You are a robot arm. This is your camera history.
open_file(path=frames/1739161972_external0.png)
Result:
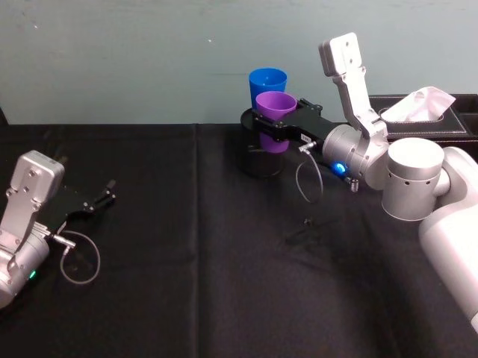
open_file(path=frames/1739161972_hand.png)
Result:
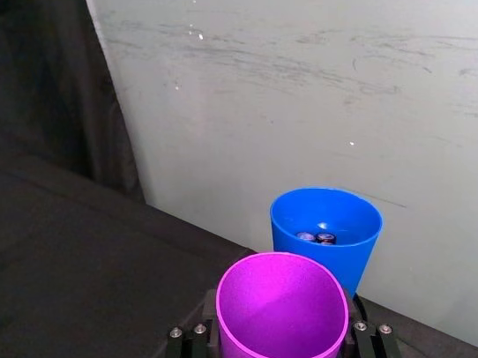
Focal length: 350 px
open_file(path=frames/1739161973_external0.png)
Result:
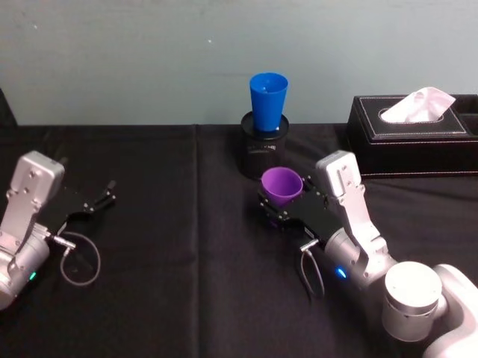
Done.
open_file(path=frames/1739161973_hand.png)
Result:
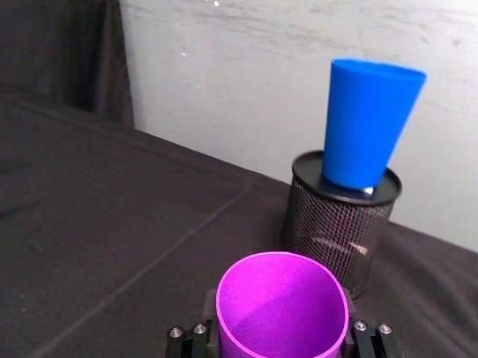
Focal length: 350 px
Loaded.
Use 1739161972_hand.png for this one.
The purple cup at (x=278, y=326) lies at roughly 166 mm from the camera.
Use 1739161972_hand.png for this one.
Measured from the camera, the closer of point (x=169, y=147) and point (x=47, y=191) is point (x=47, y=191).
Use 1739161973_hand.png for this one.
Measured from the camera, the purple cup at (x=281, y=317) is 165 mm away.
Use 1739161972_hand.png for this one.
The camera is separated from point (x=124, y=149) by 868 mm.
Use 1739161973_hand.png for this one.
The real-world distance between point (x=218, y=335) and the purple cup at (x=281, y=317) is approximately 40 mm.
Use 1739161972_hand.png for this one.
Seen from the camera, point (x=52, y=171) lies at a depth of 615 mm.
